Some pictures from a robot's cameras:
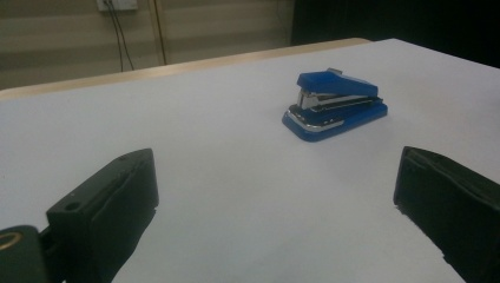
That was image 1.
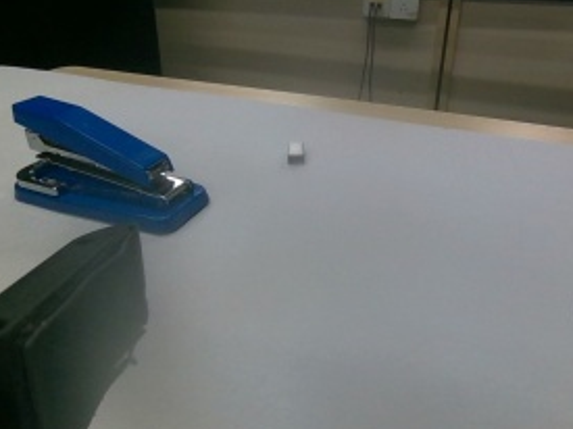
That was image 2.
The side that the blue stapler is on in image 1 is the right.
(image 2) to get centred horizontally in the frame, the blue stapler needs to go right.
